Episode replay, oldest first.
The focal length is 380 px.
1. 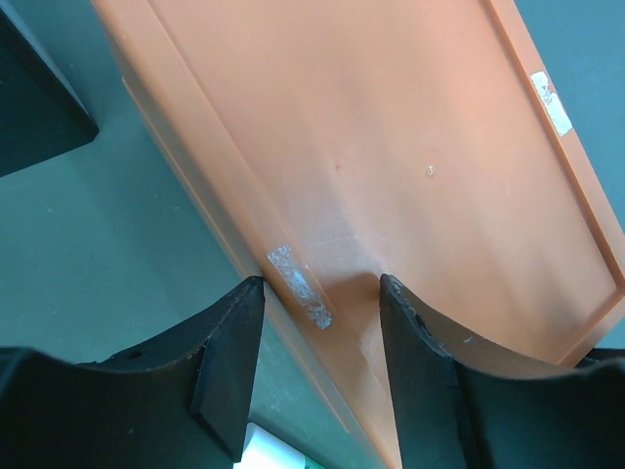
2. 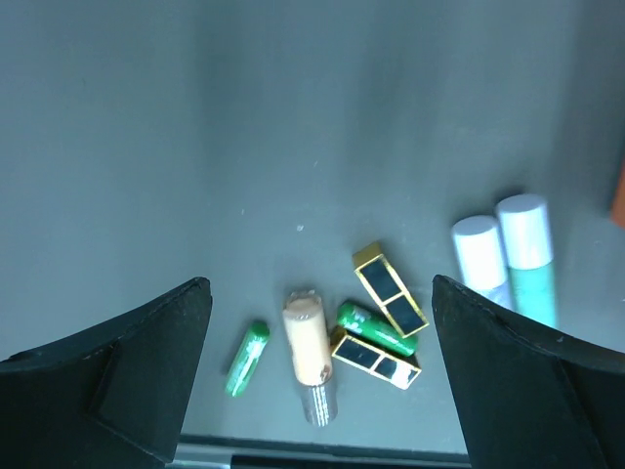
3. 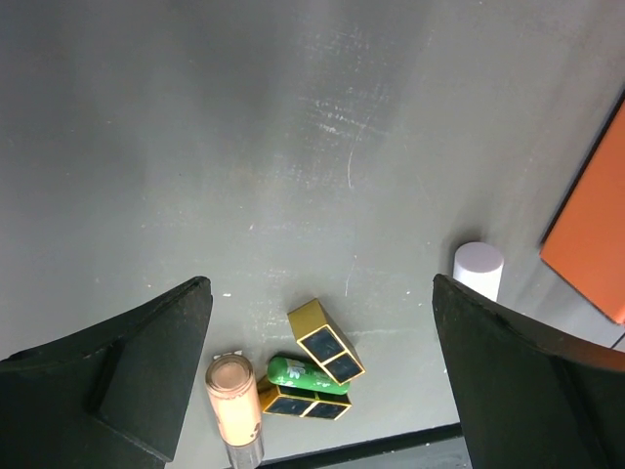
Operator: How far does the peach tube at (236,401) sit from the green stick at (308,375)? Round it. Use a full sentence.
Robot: The green stick at (308,375) and the peach tube at (236,401) sit about 6 cm from each other.
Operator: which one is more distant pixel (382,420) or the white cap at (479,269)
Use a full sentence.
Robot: Between pixel (382,420) and the white cap at (479,269), the object deeper in the scene is pixel (382,420).
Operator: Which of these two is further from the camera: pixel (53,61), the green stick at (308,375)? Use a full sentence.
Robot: Between pixel (53,61) and the green stick at (308,375), the one lying at greater depth is the green stick at (308,375).
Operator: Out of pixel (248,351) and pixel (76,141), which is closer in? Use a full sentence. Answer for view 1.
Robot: Between pixel (76,141) and pixel (248,351), the nearer to the camera turns out to be pixel (248,351).
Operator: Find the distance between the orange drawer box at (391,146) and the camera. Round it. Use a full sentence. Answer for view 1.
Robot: The orange drawer box at (391,146) is at a depth of 15 cm.
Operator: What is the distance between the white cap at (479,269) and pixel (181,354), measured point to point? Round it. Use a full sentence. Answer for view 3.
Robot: Measured in 3D, the distance from the white cap at (479,269) to pixel (181,354) is 19 cm.
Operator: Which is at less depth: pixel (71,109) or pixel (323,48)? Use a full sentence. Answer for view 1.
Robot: Between pixel (71,109) and pixel (323,48), the lens is nearest to pixel (323,48).
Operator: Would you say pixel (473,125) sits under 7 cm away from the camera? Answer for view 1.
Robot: no
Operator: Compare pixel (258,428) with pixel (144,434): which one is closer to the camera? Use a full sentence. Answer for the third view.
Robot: The nearer to the camera, of pixel (258,428) and pixel (144,434), is pixel (144,434).
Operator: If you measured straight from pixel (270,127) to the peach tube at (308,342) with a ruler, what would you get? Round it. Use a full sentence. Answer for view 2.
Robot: The peach tube at (308,342) lies at a distance from pixel (270,127) of about 16 cm.
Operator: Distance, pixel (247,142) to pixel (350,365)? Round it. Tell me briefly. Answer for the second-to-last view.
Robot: The distance separating pixel (247,142) and pixel (350,365) is roughly 21 cm.
